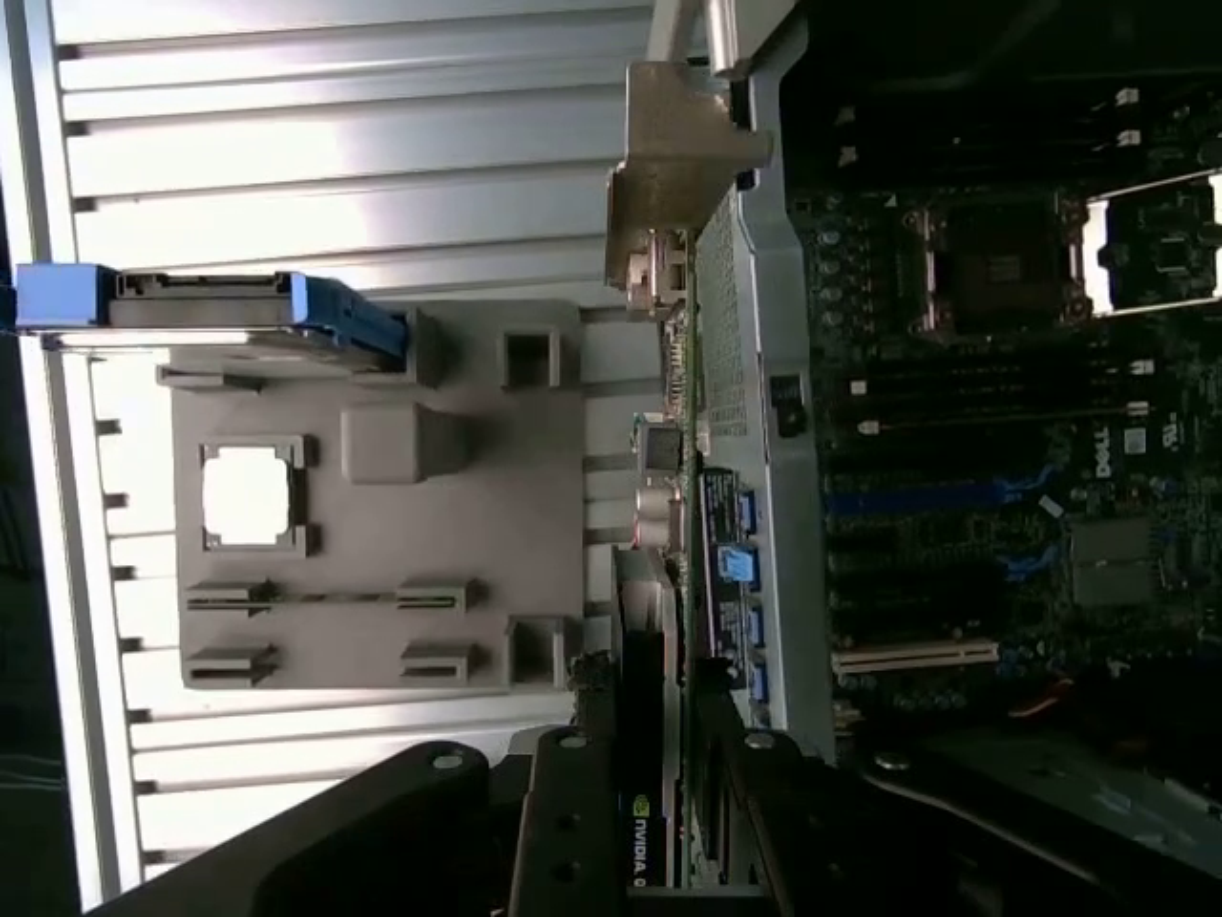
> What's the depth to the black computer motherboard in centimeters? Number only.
39
